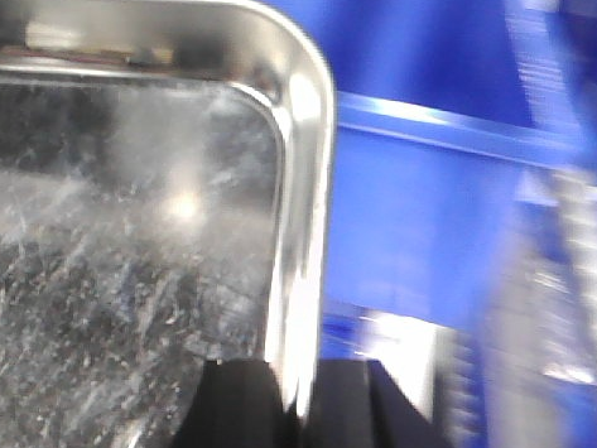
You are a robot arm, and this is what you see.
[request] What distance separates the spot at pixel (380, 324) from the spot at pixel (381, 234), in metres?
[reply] The distance is about 0.090 metres.
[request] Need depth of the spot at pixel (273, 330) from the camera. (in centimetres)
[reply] The depth is 16.7 centimetres.
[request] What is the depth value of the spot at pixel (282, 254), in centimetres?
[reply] The camera is 17.2 centimetres from the spot at pixel (282, 254).
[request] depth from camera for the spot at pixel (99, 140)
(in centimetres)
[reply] Somewhere near 16.4 centimetres.
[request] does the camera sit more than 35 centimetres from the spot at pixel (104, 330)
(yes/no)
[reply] no
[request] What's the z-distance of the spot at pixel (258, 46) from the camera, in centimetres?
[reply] Roughly 18.0 centimetres.
